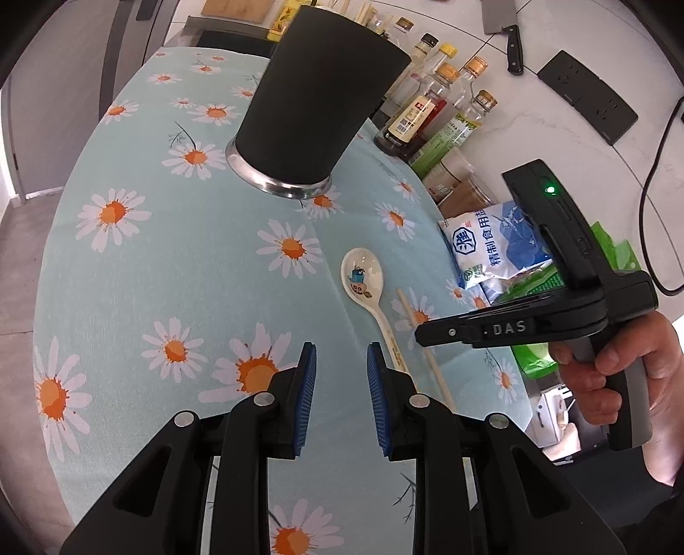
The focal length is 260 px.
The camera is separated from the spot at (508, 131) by 32.2 cm.
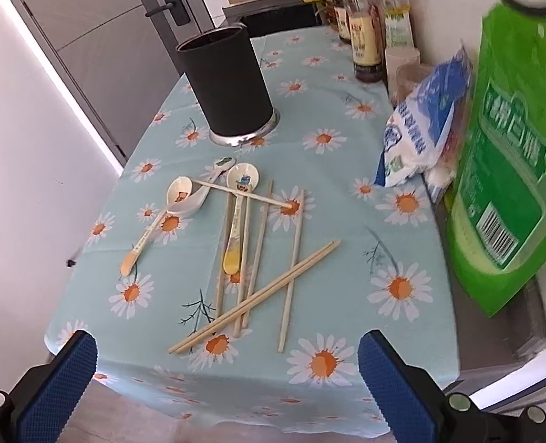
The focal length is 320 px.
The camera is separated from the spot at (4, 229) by 115.9 cm.
